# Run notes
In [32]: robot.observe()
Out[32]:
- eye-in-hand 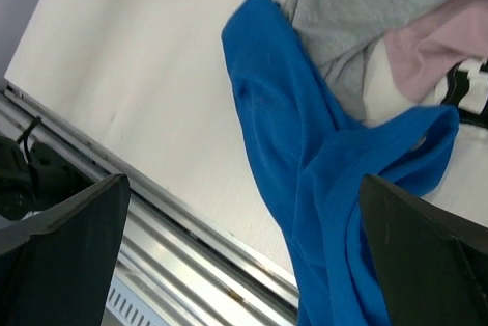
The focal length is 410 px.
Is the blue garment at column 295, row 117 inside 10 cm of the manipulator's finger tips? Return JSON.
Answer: {"answer": false}
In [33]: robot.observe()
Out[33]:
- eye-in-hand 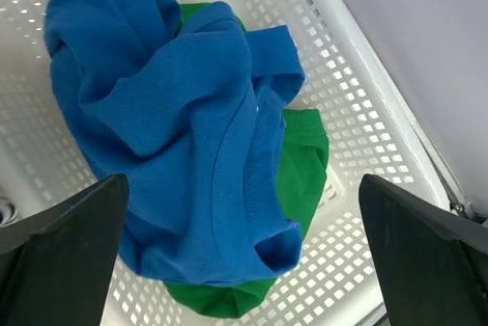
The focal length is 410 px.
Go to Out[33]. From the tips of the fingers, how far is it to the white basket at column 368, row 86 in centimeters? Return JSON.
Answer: {"answer_cm": 20.6}
